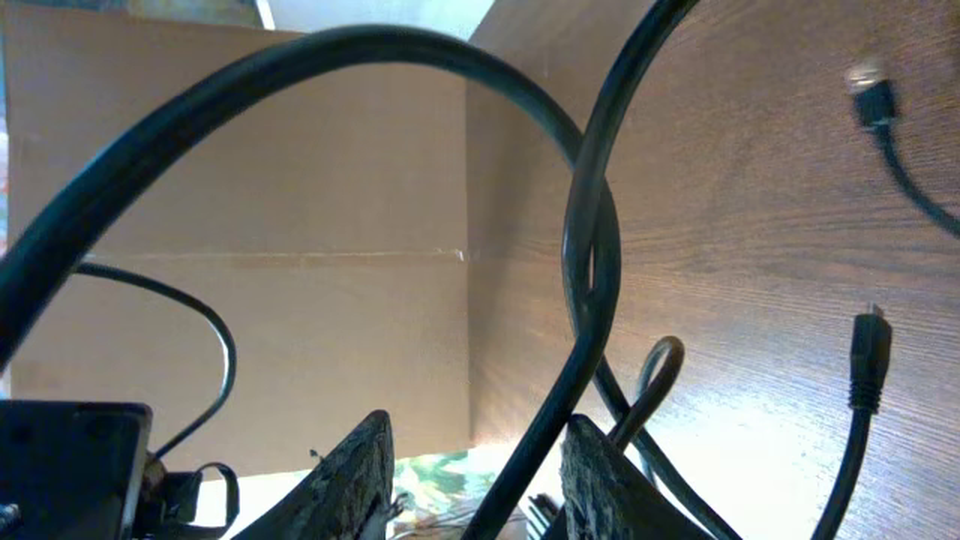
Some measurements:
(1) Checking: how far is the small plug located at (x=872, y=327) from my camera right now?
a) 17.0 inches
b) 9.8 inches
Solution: b)
